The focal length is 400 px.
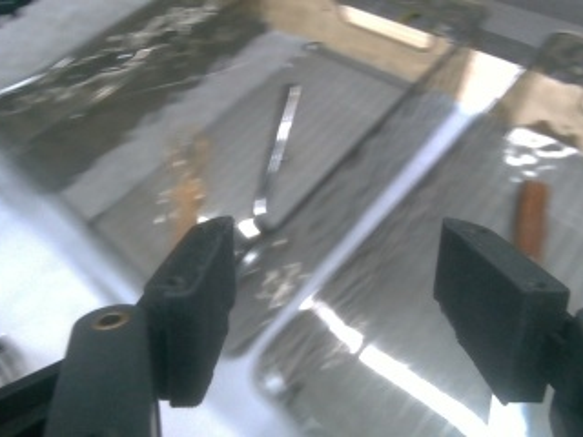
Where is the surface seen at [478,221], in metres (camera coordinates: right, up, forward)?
(0.120, -0.002, 0.250)

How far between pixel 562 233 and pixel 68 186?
0.34 meters

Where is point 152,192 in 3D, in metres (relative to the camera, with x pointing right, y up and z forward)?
(-0.101, 0.019, 0.290)

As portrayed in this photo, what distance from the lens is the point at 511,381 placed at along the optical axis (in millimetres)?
70

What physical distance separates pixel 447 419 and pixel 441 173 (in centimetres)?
12.4

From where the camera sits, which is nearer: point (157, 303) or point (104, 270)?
point (157, 303)

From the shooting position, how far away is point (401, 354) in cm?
21.2

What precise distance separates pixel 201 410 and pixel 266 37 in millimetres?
313

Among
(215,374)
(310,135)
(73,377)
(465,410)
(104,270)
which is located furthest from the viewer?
(310,135)

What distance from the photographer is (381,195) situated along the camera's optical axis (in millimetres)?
266

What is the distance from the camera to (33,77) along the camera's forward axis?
0.38 m

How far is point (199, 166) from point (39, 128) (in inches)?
6.08

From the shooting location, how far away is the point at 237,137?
31.1 centimetres

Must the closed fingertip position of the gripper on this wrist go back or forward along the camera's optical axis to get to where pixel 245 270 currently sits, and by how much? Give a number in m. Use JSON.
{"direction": "forward", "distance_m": 0.057}

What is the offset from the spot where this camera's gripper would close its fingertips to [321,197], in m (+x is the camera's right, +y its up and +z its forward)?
(0.003, 0.017, 0.080)

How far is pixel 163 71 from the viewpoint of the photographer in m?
0.36

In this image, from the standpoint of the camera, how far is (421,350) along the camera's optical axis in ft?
0.69

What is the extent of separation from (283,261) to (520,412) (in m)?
0.14

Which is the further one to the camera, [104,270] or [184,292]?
[104,270]

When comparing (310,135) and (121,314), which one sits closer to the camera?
(121,314)

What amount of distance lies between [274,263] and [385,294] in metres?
0.08

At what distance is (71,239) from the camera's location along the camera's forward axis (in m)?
0.28

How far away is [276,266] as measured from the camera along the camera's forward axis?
7.56 inches

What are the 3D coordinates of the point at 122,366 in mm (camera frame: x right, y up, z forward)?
(-23, -21, 56)

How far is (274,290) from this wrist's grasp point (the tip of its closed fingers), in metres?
0.10

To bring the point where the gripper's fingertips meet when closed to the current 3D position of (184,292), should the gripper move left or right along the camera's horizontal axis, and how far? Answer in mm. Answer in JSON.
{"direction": "left", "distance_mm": 30}

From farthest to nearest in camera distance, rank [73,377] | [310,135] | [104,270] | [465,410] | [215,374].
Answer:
1. [310,135]
2. [104,270]
3. [215,374]
4. [465,410]
5. [73,377]
